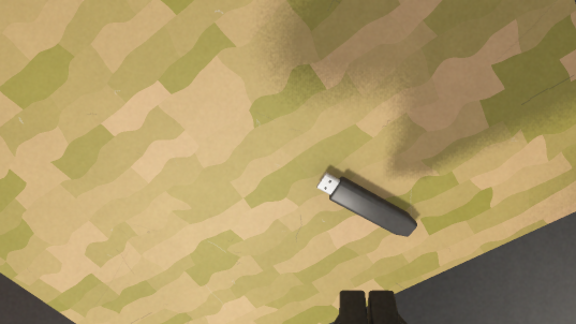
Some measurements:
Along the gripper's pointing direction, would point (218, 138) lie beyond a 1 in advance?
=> Yes.
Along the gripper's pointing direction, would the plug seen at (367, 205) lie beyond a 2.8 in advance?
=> No.
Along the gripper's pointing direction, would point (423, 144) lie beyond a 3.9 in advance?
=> No.
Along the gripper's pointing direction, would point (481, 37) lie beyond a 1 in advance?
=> Yes.
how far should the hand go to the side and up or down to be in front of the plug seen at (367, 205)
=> Right by 0.1 in, then up by 0.4 in.
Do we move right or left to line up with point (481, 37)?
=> Right.
